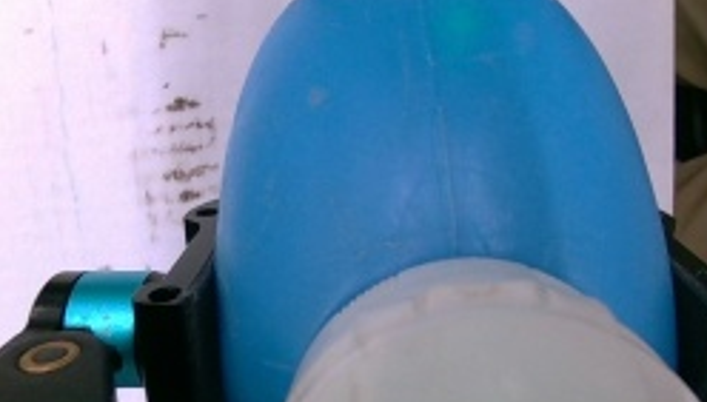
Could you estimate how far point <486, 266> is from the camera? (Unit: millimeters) 72 millimetres.
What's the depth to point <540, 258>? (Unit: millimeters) 79 millimetres.
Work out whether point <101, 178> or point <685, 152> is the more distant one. Point <685, 152>.
